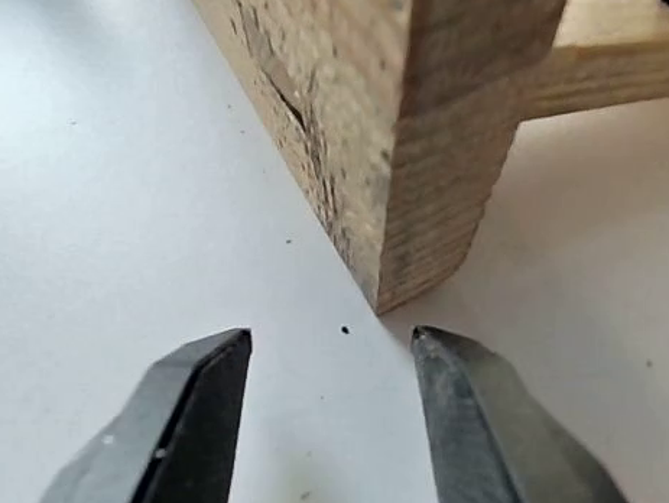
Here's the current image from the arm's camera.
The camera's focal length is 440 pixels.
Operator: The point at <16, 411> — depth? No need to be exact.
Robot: I'd say 111 mm.
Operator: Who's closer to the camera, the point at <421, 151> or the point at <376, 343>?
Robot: Pretty sure it's the point at <421, 151>.
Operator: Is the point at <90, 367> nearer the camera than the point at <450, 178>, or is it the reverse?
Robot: Should be the point at <450, 178>.
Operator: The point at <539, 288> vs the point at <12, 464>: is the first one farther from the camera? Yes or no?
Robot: Yes
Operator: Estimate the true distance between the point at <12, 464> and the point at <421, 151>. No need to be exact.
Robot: Straight line: 119 mm.
